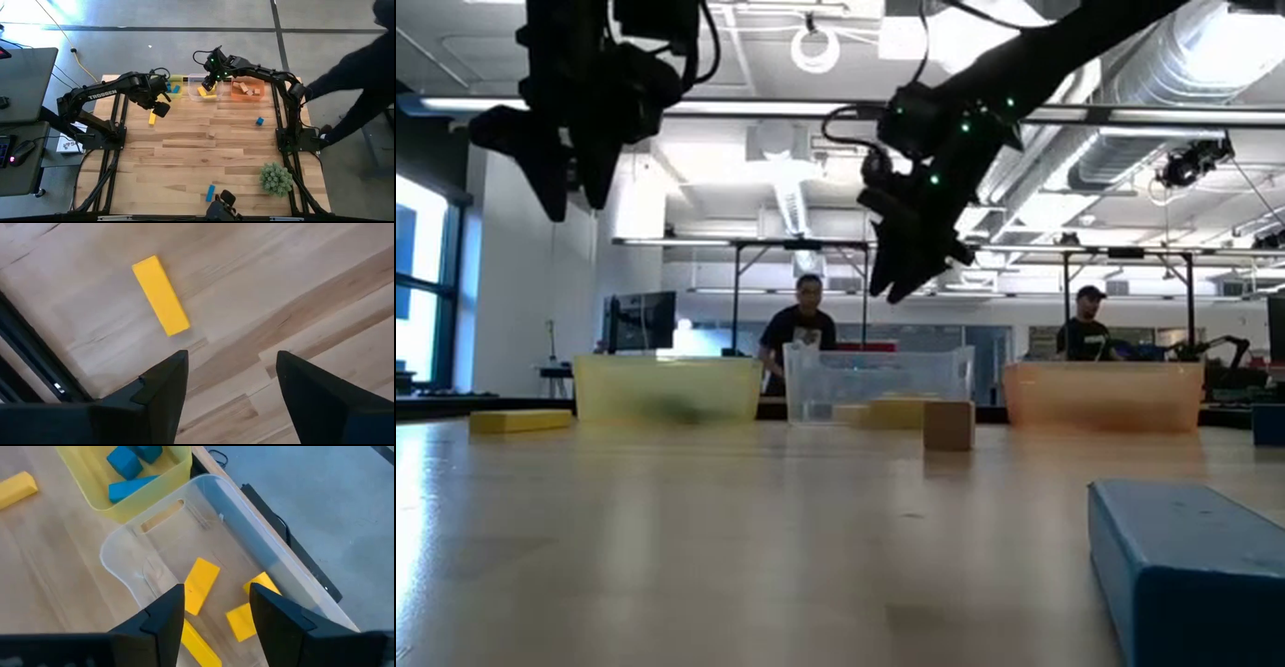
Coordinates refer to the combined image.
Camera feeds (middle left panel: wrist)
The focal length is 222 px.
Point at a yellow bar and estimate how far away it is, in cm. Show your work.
Position in the image: (161, 295)
Opposite edges: (143, 260), (179, 332)
Size in pixels = sqrt((179 - 143)^2 + (332 - 260)^2) = 80 px
True size: about 9.0 cm
Distance from the camera = focal length * true size / size in pixels = 222 * 9.0 / 80 = 25.0 cm
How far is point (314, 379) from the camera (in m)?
0.076
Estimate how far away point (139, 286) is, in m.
0.255
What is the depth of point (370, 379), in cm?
31.6
